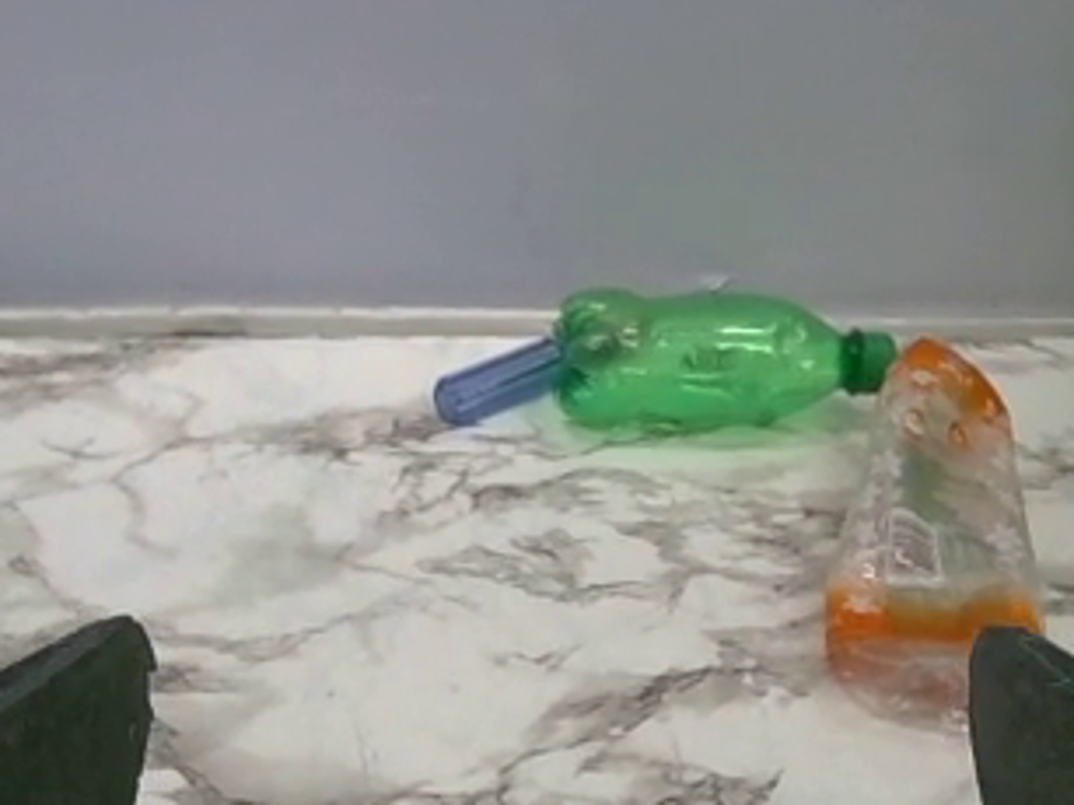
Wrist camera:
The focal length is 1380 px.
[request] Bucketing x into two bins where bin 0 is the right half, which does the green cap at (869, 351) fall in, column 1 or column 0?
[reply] column 0
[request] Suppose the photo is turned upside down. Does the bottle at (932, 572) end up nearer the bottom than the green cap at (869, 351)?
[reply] no
